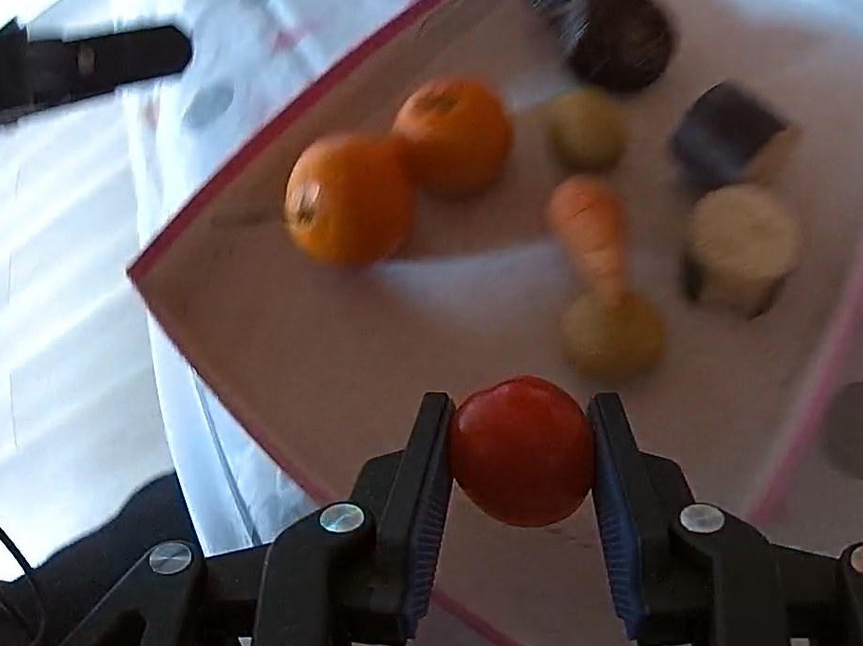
Input: To get to the carrot, does the pink-edged tray @ [322, 361] need to travel up or down in the frame?
Output: up
Input: How does the pink-edged tray @ [322, 361] compare with the small red tomato @ [519, 441] in distance from the camera? Answer farther or closer.
Output: farther
Input: The carrot remains still. In the picture, must the small red tomato @ [519, 441] travel down or up to get to it?
Output: up
Input: Keeping the small red tomato @ [519, 441] where it is, which way must the pink-edged tray @ [322, 361] be moved to reach it, right or left?
Output: right
Input: Toward which side of the image, left or right, must the carrot move to be horizontally centred?
Output: left
Input: Is the carrot small enough across to fit between gripper fingers set to 3.5 cm? (Y/N)
Output: Y
